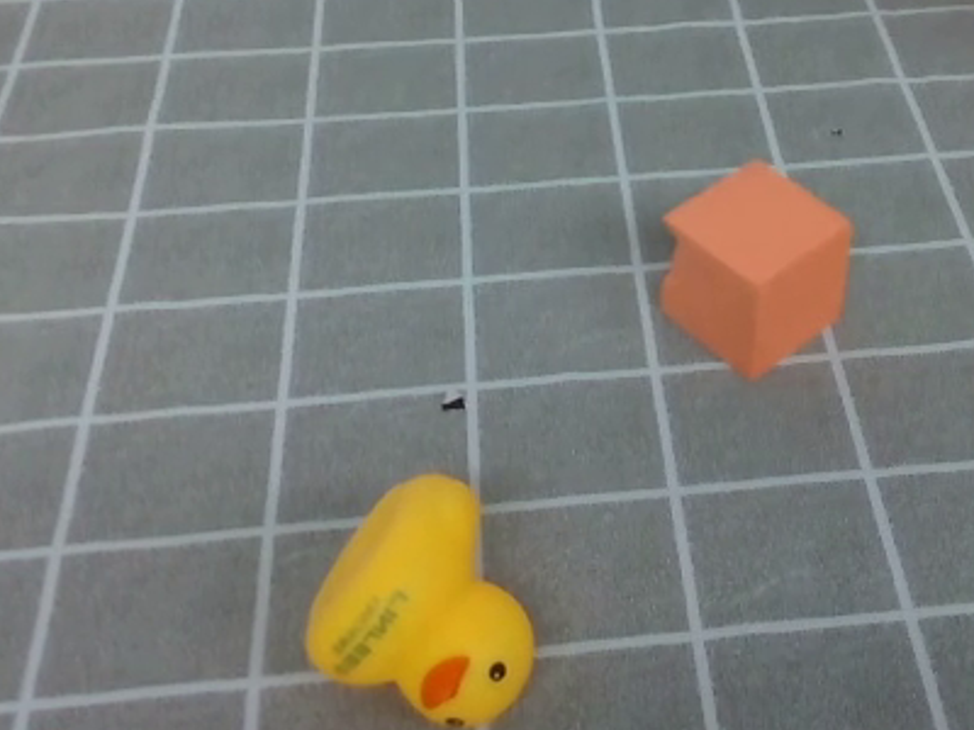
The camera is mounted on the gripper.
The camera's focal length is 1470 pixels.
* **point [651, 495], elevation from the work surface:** 0 mm.
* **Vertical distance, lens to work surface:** 299 mm.
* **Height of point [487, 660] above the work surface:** 18 mm.
